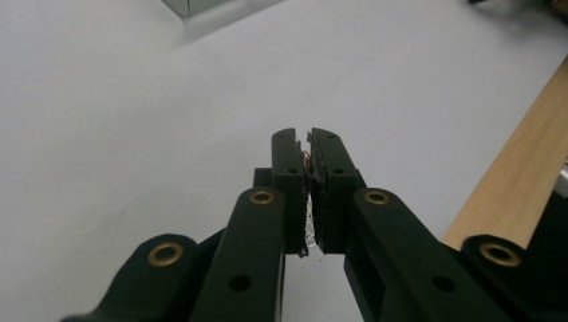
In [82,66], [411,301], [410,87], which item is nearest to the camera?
[411,301]

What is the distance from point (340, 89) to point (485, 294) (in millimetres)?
182

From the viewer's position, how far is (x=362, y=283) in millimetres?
73

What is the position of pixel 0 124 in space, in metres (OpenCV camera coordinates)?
(-0.147, -0.019, 0.150)

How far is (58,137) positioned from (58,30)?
0.274ft

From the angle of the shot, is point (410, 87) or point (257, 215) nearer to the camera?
point (257, 215)

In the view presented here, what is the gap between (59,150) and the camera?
0.149 metres

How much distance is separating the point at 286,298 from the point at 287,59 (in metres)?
0.162

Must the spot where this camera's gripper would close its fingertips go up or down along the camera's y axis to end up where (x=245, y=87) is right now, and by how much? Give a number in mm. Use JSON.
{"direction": "up", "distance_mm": 45}

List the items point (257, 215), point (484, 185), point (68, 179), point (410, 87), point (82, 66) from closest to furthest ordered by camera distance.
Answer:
point (257, 215)
point (68, 179)
point (82, 66)
point (484, 185)
point (410, 87)

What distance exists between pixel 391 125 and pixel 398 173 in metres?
0.039

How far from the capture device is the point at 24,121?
15.3 cm

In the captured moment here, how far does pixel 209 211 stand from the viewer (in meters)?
0.151

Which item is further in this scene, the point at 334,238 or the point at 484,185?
the point at 484,185

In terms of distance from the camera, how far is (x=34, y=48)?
17.5 centimetres

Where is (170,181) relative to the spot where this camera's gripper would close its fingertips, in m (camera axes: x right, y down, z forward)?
(-0.065, 0.016, 0.046)

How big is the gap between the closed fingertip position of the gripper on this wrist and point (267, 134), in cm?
7.6

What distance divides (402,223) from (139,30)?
213mm

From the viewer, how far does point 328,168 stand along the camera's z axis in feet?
0.285

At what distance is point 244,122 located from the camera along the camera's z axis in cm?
18.2

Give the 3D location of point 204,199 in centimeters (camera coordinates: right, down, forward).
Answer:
(-4.2, 2.0, 15.3)

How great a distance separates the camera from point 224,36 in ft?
0.705

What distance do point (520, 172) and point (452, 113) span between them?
0.218ft

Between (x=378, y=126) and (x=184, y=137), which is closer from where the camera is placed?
(x=184, y=137)

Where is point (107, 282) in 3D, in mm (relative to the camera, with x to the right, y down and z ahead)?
(-77, 53, 126)

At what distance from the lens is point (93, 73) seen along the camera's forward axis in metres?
0.176

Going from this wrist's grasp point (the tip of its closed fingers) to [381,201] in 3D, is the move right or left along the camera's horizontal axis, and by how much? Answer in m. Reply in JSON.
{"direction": "right", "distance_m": 0.020}
